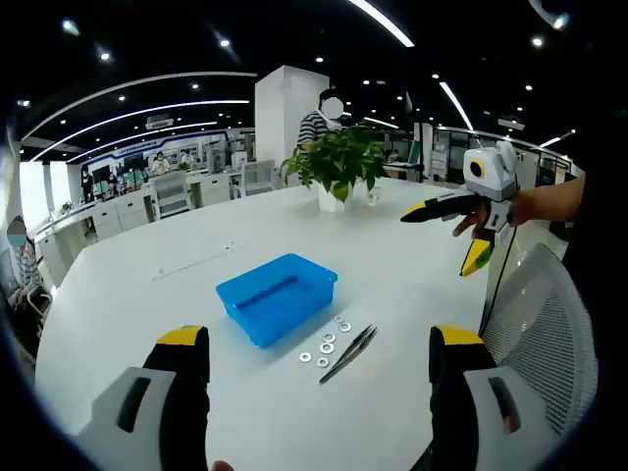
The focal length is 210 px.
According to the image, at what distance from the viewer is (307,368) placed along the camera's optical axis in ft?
0.738

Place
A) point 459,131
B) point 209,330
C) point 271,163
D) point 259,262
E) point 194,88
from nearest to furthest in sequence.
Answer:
point 209,330 → point 259,262 → point 271,163 → point 194,88 → point 459,131

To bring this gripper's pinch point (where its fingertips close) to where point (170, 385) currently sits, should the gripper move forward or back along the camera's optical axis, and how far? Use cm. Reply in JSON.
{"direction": "back", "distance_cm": 6.8}

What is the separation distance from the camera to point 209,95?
11.299ft

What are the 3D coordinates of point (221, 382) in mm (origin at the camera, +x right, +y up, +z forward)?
(-122, -184, 192)

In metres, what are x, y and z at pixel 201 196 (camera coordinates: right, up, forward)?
(-1.498, 0.509, 2.338)

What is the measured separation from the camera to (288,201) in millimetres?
1002

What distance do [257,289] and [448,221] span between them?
756mm

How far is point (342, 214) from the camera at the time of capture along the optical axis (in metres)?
0.796

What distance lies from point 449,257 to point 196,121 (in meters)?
6.735

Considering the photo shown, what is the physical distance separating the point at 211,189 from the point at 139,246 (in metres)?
2.094

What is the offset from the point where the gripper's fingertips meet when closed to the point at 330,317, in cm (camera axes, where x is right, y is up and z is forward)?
(1.6, -7.1, 19.7)

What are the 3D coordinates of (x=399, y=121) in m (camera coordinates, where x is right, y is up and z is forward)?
(2.180, 3.062, 4.594)

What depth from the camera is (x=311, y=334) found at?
0.280 m

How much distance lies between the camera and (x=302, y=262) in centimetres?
38.5

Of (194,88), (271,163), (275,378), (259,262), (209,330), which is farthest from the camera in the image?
(194,88)

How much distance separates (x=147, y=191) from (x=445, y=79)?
5.298 meters

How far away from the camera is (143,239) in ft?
1.963

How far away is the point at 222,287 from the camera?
0.304 metres

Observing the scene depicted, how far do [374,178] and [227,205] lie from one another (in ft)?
2.381

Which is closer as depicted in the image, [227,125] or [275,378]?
[275,378]

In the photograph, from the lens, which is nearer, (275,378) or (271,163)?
(275,378)

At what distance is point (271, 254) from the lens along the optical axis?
0.508 meters

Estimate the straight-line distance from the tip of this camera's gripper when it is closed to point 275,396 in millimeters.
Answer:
155

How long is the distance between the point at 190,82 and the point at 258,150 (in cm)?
215.8

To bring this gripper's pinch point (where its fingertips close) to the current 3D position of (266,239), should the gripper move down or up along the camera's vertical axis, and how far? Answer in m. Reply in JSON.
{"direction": "up", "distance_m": 0.048}

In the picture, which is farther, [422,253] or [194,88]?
[194,88]
